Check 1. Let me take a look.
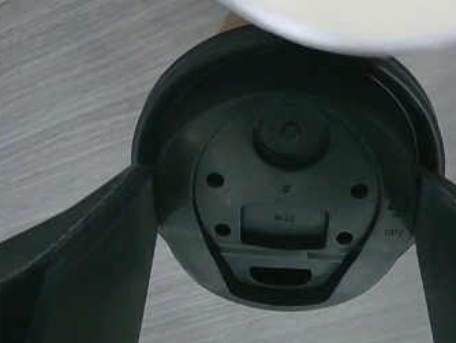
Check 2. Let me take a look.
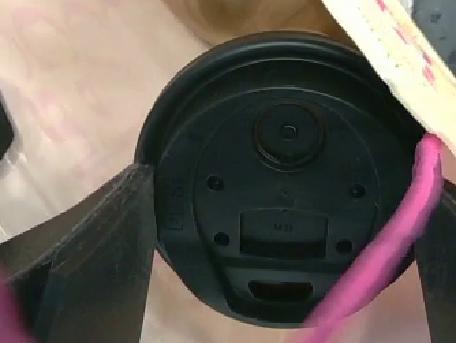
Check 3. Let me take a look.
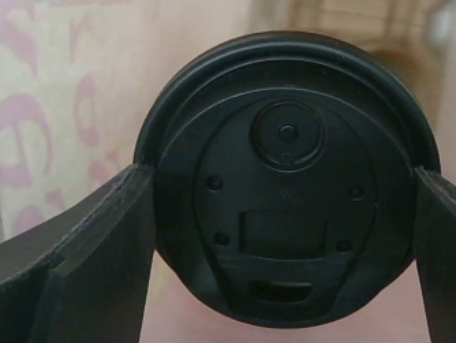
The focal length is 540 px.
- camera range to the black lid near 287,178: 6 in
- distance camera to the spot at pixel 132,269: 5 in
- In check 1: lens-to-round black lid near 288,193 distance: 6 in
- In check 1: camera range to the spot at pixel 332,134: 5 in
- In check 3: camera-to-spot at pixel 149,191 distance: 5 in
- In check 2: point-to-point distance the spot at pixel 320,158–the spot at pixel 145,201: 2 in
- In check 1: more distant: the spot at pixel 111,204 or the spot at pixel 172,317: the spot at pixel 172,317
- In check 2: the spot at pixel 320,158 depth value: 5 in
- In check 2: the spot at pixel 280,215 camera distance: 6 in
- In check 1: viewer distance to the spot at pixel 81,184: 11 in
